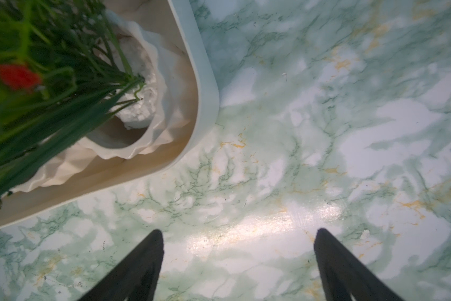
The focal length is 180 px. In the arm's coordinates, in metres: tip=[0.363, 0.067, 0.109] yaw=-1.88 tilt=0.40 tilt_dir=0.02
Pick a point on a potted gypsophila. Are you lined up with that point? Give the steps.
Potted gypsophila: pixel (53, 78)
Spot straight below the gripper: (247, 180)
Offset right in the image ≈ -0.069 m
Offset up in the image ≈ 0.075 m
Image right, in the arm's axes = (cos(yaw), sin(yaw)) = (cos(-1.88), sin(-1.88)) = (-0.304, -0.953)
Image up, in the arm's axes = (-sin(yaw), cos(yaw)) = (0.953, -0.304)
Move = offset right · image right + offset up · image up = -0.069 · (-0.304, -0.953) + 0.075 · (0.953, -0.304) = (0.092, 0.043) m
Goal = tip + move = (0.363, 0.067) + (0.092, 0.043) = (0.455, 0.110) m
Length of the move = √(0.092² + 0.043²) = 0.102 m
Lined up (within 0.02 m)? 0.102 ≥ 0.02, so no
